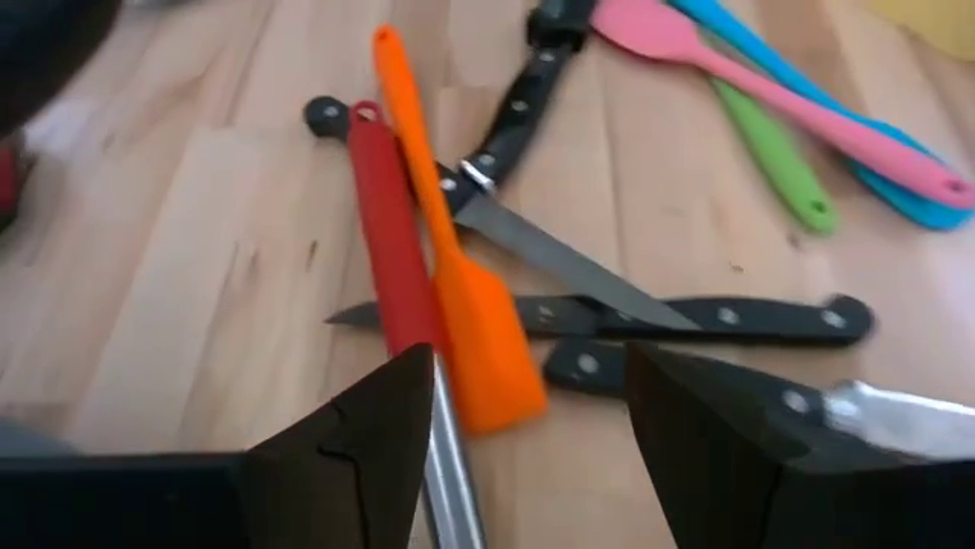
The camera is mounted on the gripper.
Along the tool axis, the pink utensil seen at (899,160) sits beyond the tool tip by 124 millimeters.
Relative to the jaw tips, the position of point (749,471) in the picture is lower.
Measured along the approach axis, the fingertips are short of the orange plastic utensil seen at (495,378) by 61 millimeters.
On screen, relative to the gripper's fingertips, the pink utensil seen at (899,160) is higher.
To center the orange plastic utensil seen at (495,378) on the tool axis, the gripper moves 8 millimeters left and 41 millimeters down.
